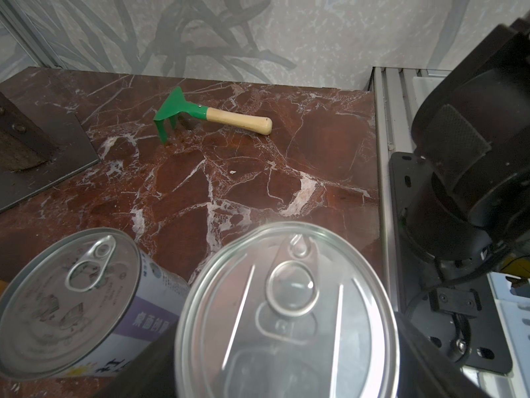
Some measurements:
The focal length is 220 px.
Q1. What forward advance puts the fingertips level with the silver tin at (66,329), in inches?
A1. 0.5

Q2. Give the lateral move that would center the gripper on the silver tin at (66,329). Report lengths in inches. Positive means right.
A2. -4.6

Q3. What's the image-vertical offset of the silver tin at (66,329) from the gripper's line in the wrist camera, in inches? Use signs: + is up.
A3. -0.9

